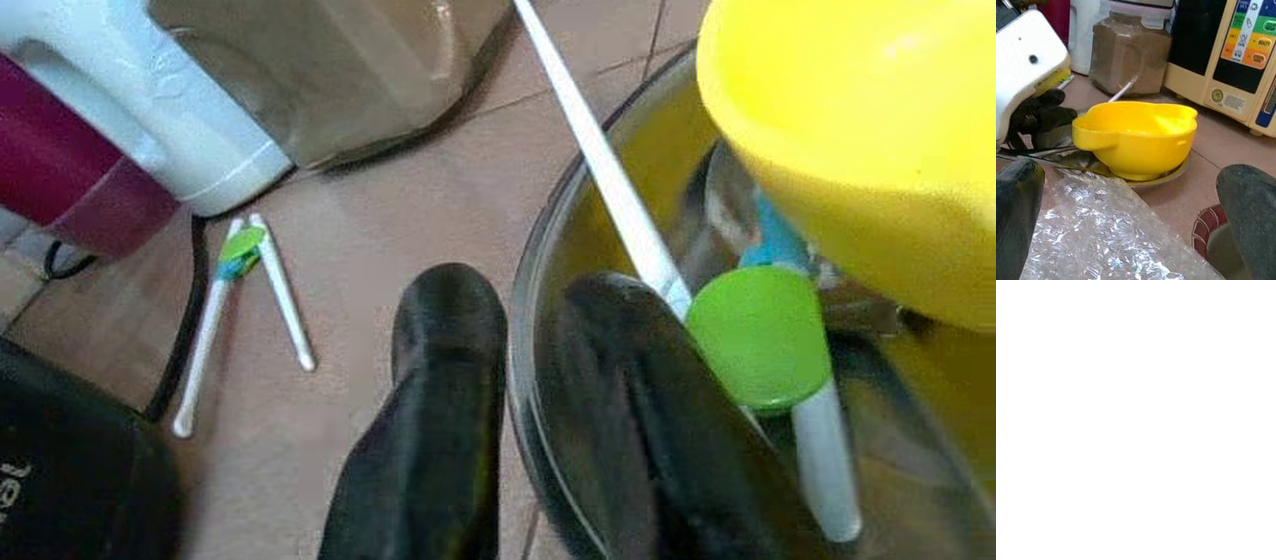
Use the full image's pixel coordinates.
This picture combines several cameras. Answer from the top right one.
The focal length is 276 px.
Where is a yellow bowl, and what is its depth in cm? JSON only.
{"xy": [1136, 139], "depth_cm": 22.3}
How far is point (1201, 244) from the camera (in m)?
0.218
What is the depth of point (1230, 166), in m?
0.094
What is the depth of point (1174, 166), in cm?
25.1
